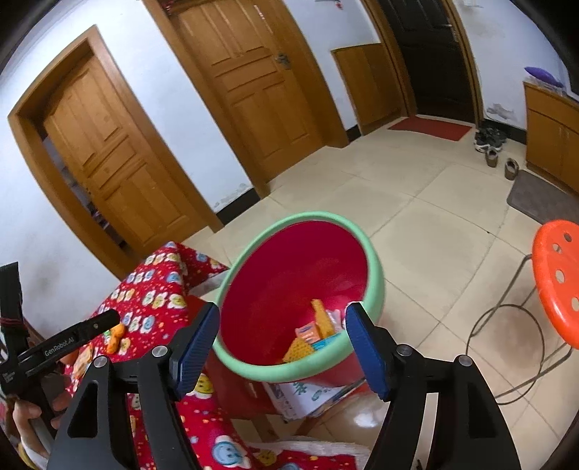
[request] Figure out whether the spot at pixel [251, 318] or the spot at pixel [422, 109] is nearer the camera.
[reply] The spot at pixel [251, 318]
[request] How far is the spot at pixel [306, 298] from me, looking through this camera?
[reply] 45 cm
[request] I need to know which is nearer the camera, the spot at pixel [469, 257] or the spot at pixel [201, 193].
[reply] The spot at pixel [469, 257]
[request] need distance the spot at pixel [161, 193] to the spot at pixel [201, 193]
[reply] 38 cm
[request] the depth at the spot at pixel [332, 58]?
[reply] 136 cm
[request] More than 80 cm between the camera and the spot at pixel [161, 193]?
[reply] Yes
